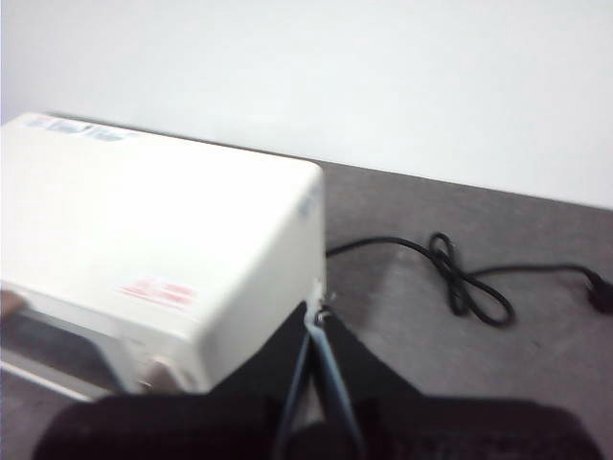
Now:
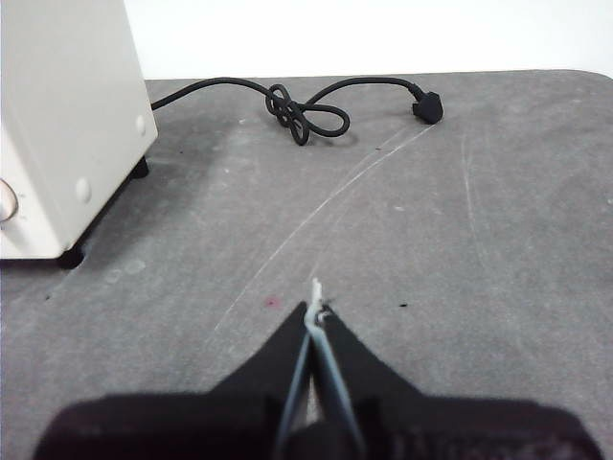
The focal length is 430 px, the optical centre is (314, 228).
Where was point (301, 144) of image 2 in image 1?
[456, 313]
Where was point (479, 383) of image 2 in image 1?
out of view
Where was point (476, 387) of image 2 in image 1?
out of view
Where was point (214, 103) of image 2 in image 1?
[375, 220]
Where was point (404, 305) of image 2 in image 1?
out of view
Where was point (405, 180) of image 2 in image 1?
hidden
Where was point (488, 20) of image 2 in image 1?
out of view
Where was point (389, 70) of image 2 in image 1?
[570, 197]
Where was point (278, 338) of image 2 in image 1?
on the gripper
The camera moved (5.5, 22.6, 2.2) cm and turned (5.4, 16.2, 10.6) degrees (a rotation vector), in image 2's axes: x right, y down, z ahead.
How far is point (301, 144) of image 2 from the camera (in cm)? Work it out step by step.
Same point in image 1: (456, 313)
Lens distortion: small
With the camera's turn undone = (456, 313) rotated by (-5.4, -16.2, -10.6) degrees = (348, 334)
Disparity in y = 334 - 144 = 190 px
Pixels from centre = 334 - 228 = 106 px
Depth = (focal length × move down - pixels from centre × move ahead) / disparity = (430 × 22.6 - 106 × 2.2) / 190 = (9718 - 233.2) / 190 = 9484.8 / 190 = 49.9 cm
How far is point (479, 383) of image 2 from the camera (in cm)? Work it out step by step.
Same point in image 1: out of view, so can't triangulate
Estimated depth ≈ 23.8 cm
